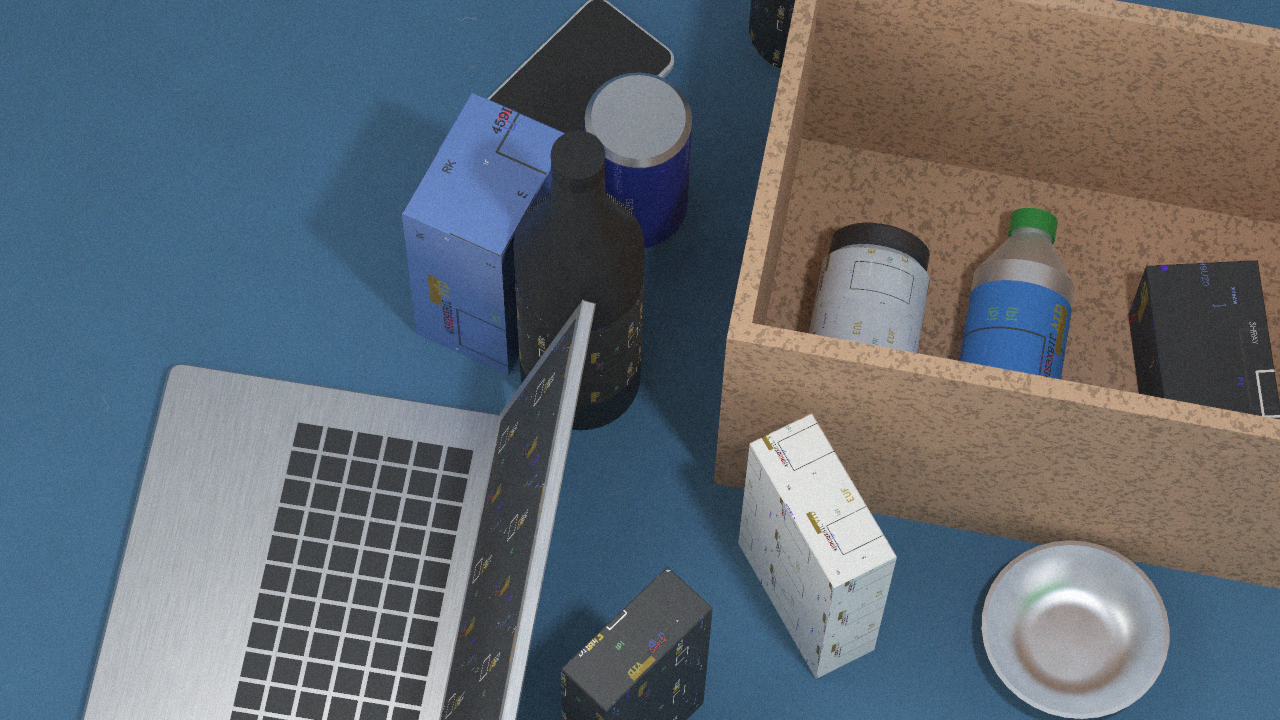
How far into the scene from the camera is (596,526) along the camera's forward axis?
200.7cm

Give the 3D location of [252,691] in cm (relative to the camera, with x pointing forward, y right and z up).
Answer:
(194.7, -23.3, -19.9)

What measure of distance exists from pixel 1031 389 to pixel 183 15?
0.670 m

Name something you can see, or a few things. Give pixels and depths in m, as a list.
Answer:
- bottle (576, 267): 1.843 m
- box (643, 659): 1.789 m

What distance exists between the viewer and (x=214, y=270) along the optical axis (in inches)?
81.67

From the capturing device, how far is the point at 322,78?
6.994 ft

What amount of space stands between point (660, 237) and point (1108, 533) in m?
0.344

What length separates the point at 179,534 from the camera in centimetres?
198.9

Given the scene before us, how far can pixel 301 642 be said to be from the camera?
196.0cm

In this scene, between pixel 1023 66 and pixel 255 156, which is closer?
pixel 1023 66

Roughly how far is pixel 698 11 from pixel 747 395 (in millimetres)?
371

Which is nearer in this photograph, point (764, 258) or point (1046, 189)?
point (764, 258)

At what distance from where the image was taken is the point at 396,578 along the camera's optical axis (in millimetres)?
1978

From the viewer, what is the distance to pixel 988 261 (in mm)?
2023

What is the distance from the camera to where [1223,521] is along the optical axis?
1917 millimetres

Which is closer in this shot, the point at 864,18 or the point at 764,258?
the point at 764,258

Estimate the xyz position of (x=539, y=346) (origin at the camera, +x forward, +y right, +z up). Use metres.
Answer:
(1.935, -0.060, 0.008)

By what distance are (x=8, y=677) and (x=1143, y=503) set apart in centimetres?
69.0
